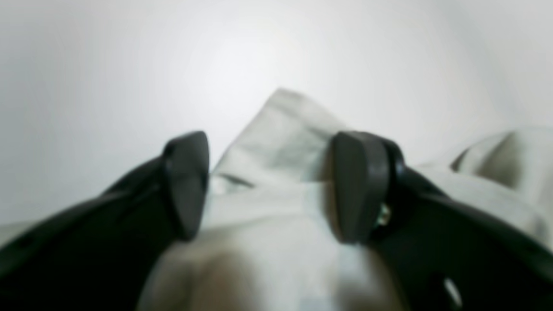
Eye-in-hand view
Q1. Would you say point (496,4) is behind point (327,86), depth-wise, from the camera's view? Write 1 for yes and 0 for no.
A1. 1

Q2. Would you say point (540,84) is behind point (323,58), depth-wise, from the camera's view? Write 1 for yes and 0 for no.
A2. 1

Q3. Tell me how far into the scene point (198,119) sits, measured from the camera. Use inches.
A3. 4.6 inches

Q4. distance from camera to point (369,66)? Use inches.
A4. 5.2 inches

